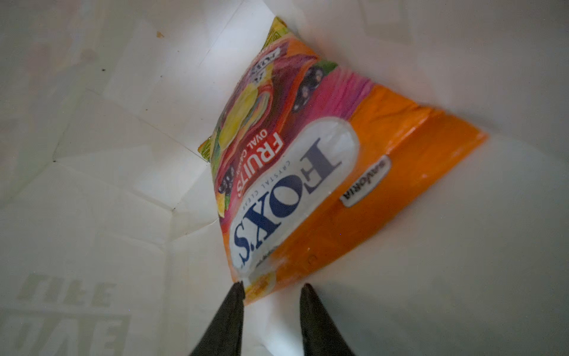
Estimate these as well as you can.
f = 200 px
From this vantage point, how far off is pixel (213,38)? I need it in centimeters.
14.7
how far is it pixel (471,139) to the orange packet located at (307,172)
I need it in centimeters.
5.3
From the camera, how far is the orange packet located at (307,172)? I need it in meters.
0.085
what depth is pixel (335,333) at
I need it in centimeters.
6.2
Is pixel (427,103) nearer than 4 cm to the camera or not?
No.
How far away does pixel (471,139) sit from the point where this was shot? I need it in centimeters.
6.1
